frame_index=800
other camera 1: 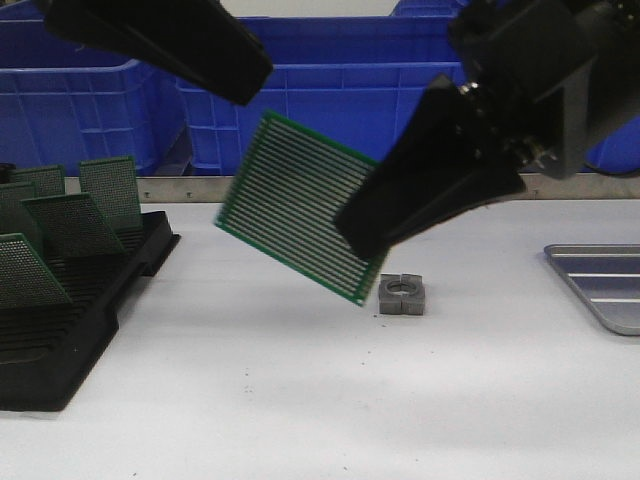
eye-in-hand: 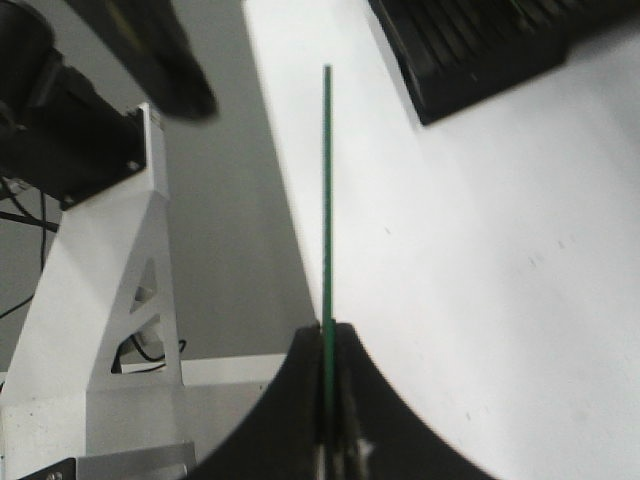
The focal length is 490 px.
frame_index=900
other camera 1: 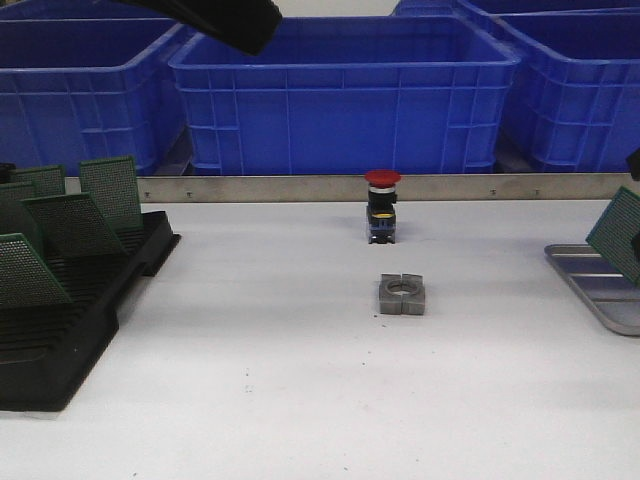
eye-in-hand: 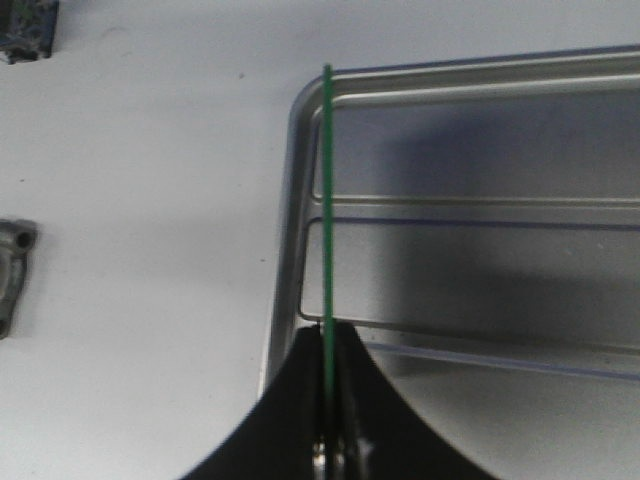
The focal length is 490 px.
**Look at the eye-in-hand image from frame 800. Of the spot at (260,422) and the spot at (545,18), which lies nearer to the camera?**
spot at (260,422)

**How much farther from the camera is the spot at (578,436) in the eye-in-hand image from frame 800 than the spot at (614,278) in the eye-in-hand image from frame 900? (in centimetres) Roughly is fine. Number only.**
7

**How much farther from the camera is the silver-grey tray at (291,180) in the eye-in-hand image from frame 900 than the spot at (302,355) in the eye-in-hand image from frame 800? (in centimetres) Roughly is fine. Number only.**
9

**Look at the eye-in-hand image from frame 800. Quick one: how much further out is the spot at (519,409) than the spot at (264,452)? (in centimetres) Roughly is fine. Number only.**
17

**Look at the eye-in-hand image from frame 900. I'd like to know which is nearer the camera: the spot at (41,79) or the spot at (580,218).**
spot at (580,218)

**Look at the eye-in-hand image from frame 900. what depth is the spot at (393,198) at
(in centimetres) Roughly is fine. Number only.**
18

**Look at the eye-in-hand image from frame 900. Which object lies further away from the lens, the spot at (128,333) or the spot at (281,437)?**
spot at (128,333)

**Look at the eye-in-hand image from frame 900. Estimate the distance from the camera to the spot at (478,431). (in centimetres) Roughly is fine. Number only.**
16

